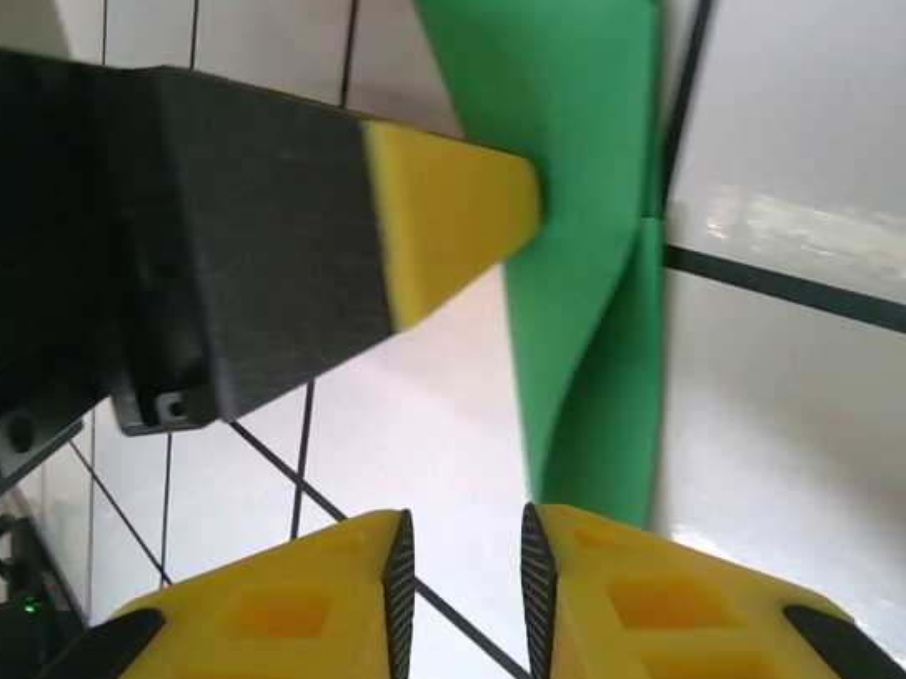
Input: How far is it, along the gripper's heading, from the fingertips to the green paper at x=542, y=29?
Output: Roughly 7.1 cm ahead of the tips.
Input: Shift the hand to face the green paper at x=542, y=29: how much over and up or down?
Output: Needs 1.5 cm right and 6.2 cm up to point at the green paper at x=542, y=29.
